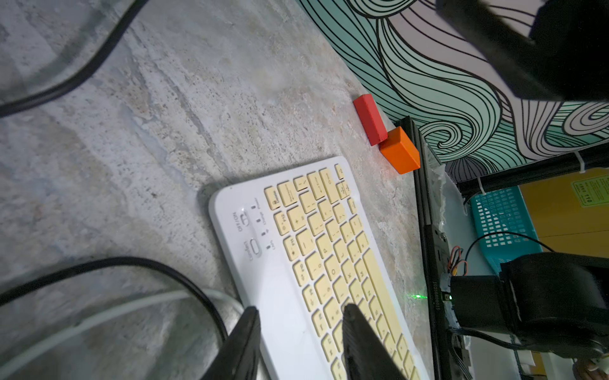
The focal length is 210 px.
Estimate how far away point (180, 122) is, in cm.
12.1
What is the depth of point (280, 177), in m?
0.15
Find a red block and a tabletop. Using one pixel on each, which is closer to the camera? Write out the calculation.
Red block: pixel (369, 118), depth ≈ 26.8 cm
Tabletop: pixel (165, 115), depth ≈ 11.6 cm
Depths: 11.6 < 26.8
Answer: tabletop
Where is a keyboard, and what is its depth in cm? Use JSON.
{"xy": [266, 282], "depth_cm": 12.4}
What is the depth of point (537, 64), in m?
0.10
